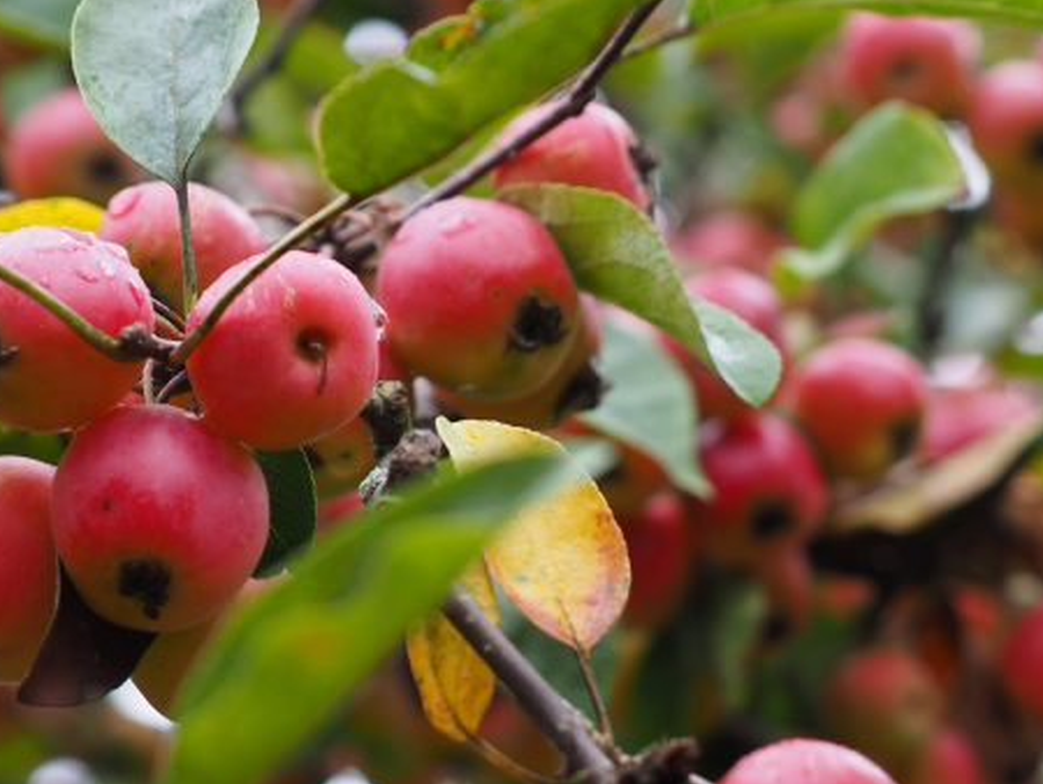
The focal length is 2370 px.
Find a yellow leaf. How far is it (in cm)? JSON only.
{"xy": [552, 543], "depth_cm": 25.0}
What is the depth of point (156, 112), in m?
0.246
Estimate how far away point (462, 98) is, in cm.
22.3
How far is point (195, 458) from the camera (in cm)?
22.5
